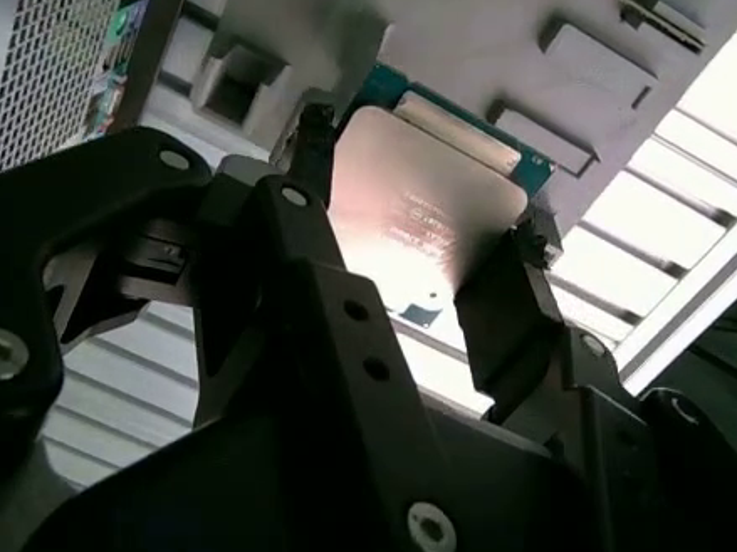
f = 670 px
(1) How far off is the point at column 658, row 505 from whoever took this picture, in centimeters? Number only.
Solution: 8.3
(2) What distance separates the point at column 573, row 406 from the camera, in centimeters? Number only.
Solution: 9.9
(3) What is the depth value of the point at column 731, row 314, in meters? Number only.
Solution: 1.321
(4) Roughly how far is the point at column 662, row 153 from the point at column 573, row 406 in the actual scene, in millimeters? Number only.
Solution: 294
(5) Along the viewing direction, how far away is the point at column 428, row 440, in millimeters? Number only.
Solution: 72
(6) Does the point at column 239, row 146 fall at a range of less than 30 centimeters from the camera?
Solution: No.
